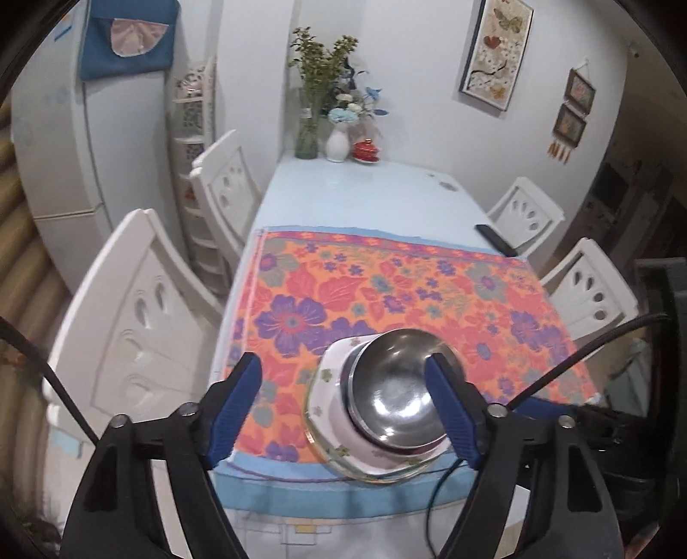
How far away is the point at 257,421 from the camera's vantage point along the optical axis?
0.947 ft

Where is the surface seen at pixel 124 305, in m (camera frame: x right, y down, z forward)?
(-0.294, 0.025, 0.269)

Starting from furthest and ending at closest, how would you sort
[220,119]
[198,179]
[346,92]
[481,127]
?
1. [481,127]
2. [346,92]
3. [220,119]
4. [198,179]

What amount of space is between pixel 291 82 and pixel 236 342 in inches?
36.93

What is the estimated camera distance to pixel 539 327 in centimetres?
48.4

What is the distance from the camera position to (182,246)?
124.7cm

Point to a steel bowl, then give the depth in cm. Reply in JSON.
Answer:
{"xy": [397, 381], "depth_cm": 25.4}

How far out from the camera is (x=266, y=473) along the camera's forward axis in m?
0.24

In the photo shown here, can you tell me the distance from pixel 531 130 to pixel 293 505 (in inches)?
63.84

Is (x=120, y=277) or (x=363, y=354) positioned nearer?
(x=363, y=354)

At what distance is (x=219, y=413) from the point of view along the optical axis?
0.235ft

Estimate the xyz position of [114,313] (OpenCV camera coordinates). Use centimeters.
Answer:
(-28.9, 3.4, 24.4)

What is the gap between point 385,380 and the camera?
0.813 ft

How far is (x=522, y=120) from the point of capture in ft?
2.87

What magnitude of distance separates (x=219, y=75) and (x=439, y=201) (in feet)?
2.96

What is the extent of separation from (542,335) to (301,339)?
530 mm

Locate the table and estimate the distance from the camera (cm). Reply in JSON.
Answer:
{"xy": [365, 193], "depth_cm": 79.1}

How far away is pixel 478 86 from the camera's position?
775 millimetres

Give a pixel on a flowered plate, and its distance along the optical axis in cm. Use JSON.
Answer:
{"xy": [331, 387], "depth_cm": 30.7}

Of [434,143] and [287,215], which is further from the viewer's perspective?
[434,143]

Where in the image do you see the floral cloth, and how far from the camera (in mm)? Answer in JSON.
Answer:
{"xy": [387, 279], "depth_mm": 512}
